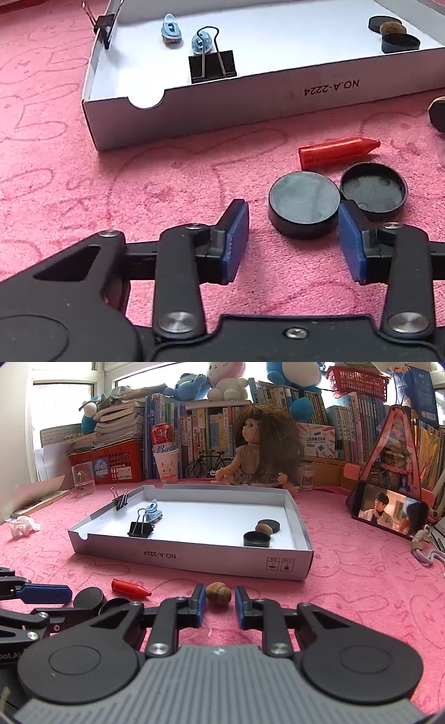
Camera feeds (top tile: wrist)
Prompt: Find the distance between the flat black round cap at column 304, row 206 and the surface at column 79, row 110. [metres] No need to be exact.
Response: Approximately 0.18 m

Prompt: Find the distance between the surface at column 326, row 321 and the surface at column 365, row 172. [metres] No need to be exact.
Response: Approximately 0.14 m

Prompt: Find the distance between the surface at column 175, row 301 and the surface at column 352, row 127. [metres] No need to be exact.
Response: Approximately 0.18 m

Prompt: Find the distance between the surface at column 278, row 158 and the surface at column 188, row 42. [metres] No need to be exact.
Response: Approximately 0.17 m

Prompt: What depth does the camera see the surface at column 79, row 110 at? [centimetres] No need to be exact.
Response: Approximately 27 cm

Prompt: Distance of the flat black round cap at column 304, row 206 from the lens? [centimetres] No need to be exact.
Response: Approximately 17 cm

